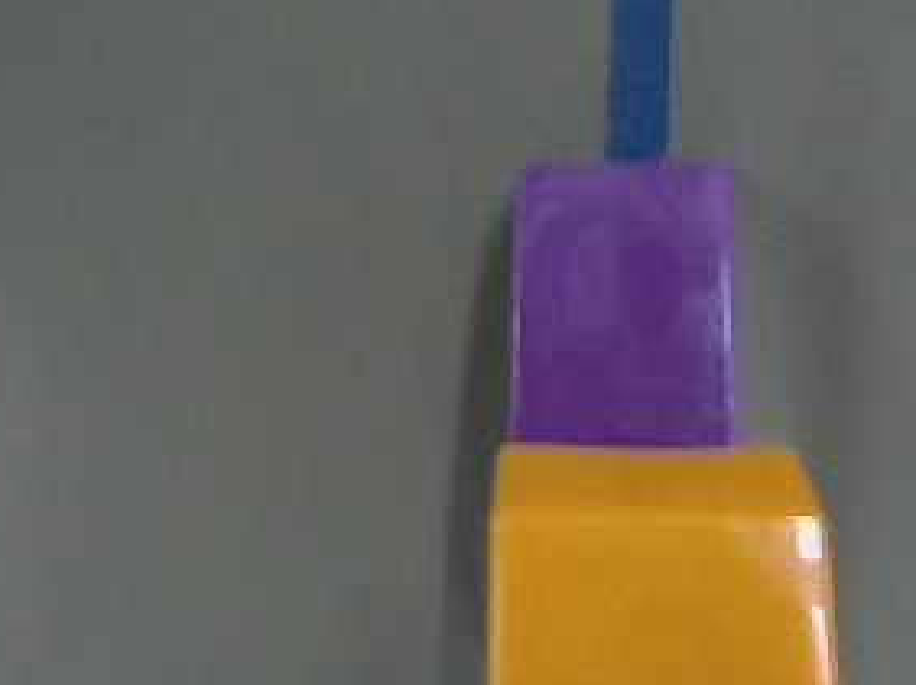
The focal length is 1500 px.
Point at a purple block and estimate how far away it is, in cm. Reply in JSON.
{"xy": [625, 248], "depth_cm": 20.5}
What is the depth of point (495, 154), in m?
0.234
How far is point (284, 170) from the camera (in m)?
0.237
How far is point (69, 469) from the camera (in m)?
0.240
